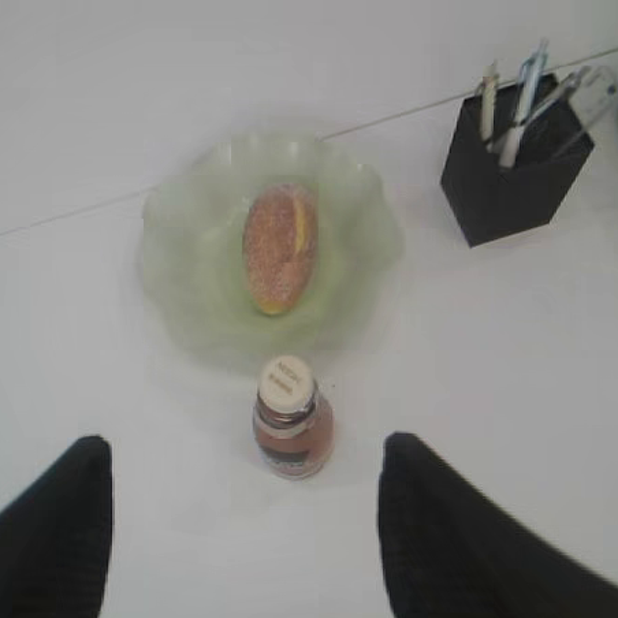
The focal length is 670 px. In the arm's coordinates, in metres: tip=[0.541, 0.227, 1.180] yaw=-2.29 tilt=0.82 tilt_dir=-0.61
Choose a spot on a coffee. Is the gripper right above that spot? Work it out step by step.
Coffee: pixel (293, 423)
Going straight down, the gripper lands at: (296, 593)
Offset right in the image ~ 0.004 m
Offset up in the image ~ 0.090 m
Image right, in the arm's axes = (cos(yaw), sin(yaw)) = (cos(-2.29), sin(-2.29)) = (-0.659, -0.752)
Image up, in the arm's axes = (-sin(yaw), cos(yaw)) = (0.752, -0.659)
Move = offset right * image right + offset up * image up = 0.004 * (-0.659, -0.752) + 0.090 * (0.752, -0.659) = (0.065, -0.062) m
Target = tip + move = (0.541, 0.227) + (0.065, -0.062) = (0.606, 0.165) m
Distance to move = sqrt(0.065**2 + (-0.062)**2) = 0.090 m
Lined up (within 0.02 m)? 0.090 >= 0.02, so no
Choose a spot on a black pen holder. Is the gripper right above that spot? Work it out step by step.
Black pen holder: pixel (512, 179)
Going straight down, the gripper lands at: (296, 593)
Offset right in the image ~ 0.166 m
Offset up in the image ~ 0.273 m
Image right, in the arm's axes = (cos(yaw), sin(yaw)) = (cos(-2.29), sin(-2.29)) = (-0.659, -0.752)
Image up, in the arm's axes = (-sin(yaw), cos(yaw)) = (0.752, -0.659)
Move = offset right * image right + offset up * image up = 0.166 * (-0.659, -0.752) + 0.273 * (0.752, -0.659) = (0.096, -0.305) m
Target = tip + move = (0.541, 0.227) + (0.096, -0.305) = (0.637, -0.078) m
Distance to move = sqrt(0.096**2 + (-0.305)**2) = 0.320 m
Lined up (within 0.02 m)? 0.320 >= 0.02, so no
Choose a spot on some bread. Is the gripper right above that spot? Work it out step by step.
Bread: pixel (279, 249)
Going straight down, the gripper lands at: (296, 593)
Offset right in the image ~ -0.005 m
Offset up in the image ~ 0.250 m
Image right, in the arm's axes = (cos(yaw), sin(yaw)) = (cos(-2.29), sin(-2.29)) = (-0.659, -0.752)
Image up, in the arm's axes = (-sin(yaw), cos(yaw)) = (0.752, -0.659)
Move = offset right * image right + offset up * image up = -0.005 * (-0.659, -0.752) + 0.250 * (0.752, -0.659) = (0.191, -0.161) m
Target = tip + move = (0.541, 0.227) + (0.191, -0.161) = (0.732, 0.066) m
Distance to move = sqrt(0.191**2 + (-0.161)**2) = 0.250 m
Lined up (within 0.02 m)? 0.250 >= 0.02, so no
